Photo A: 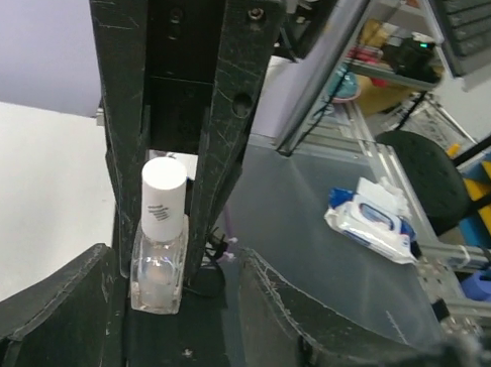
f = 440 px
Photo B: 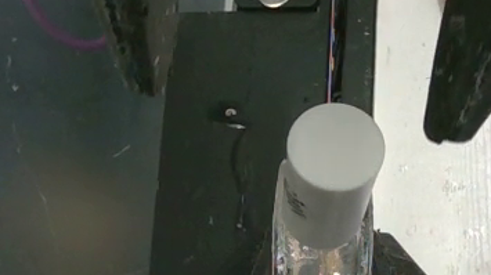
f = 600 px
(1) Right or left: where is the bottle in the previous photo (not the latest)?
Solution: left
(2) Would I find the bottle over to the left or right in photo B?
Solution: right
